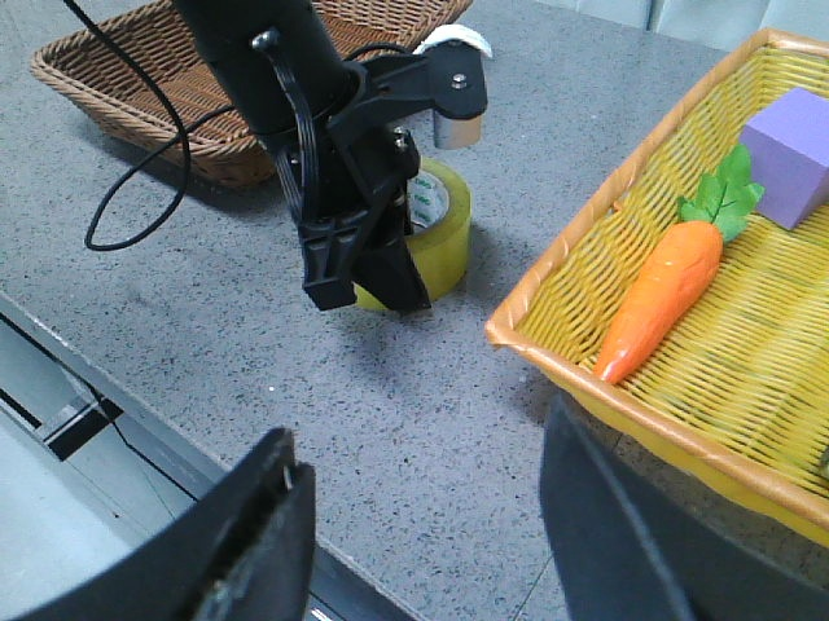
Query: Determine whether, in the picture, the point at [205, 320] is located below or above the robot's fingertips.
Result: above
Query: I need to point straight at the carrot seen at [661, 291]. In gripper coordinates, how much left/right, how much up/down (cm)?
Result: right by 13.9 cm and down by 5.6 cm
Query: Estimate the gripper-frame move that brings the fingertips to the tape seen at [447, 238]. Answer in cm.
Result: right by 1.7 cm, down by 3.2 cm and forward by 27.6 cm
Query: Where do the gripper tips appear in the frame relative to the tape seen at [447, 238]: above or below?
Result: below
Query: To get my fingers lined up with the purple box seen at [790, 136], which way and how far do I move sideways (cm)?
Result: right by 23.9 cm
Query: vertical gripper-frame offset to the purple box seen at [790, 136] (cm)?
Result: up by 2.2 cm
